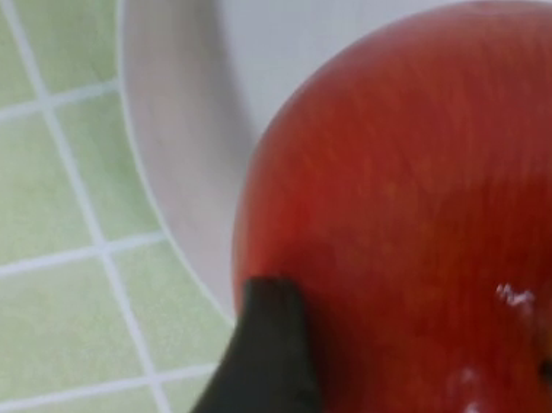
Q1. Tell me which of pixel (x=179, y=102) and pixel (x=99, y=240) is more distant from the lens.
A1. Pixel (x=99, y=240)

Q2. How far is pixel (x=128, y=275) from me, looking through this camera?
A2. ~22.3 cm

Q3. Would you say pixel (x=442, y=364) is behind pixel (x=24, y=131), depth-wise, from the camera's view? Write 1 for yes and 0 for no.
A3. 0

